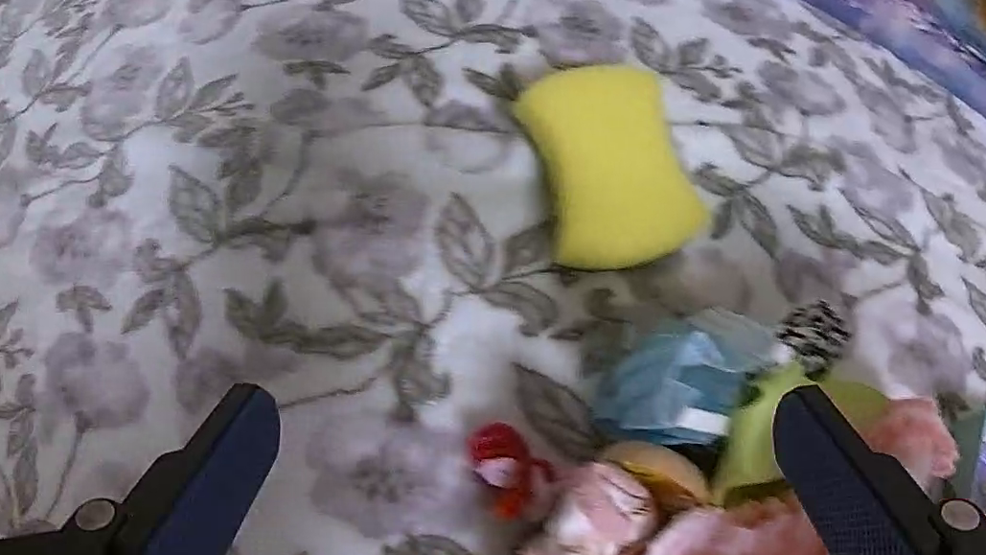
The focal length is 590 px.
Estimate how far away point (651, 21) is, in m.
0.384
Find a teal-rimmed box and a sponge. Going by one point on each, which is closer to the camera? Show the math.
Teal-rimmed box: at (969, 430), depth: about 23.8 cm
Sponge: at (629, 205), depth: about 26.9 cm
Depths: 23.8 < 26.9
Closer to the camera: teal-rimmed box
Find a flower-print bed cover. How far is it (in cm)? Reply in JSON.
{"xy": [218, 145], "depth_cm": 29.7}
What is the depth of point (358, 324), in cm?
26.0
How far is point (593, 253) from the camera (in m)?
0.266
